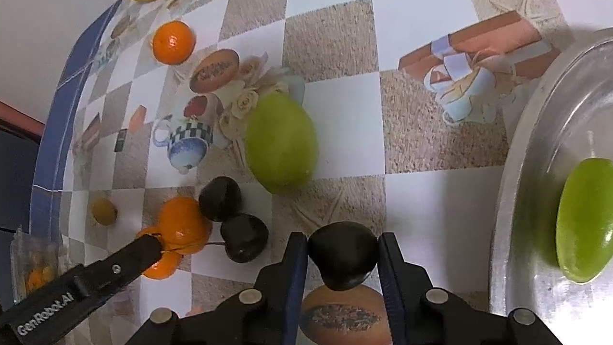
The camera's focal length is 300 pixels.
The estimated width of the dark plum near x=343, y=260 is 3 centimetres.
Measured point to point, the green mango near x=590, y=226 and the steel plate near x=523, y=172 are 4 centimetres apart.
